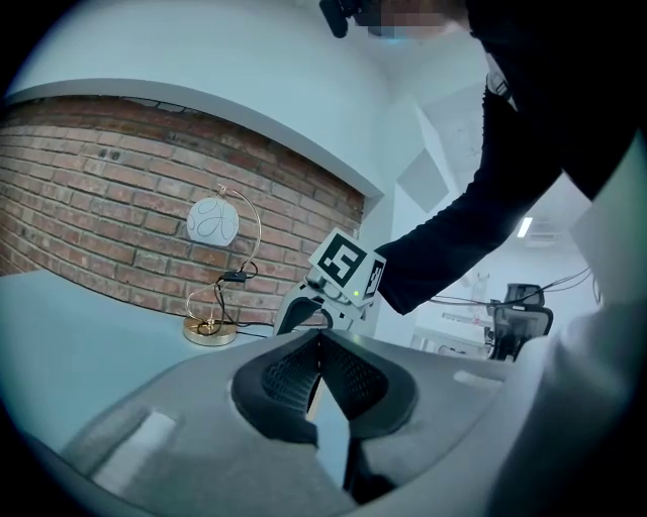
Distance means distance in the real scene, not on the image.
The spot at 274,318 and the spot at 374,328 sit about 406 mm from each other.
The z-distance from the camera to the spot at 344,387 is 79 mm.
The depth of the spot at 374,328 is 587 mm.
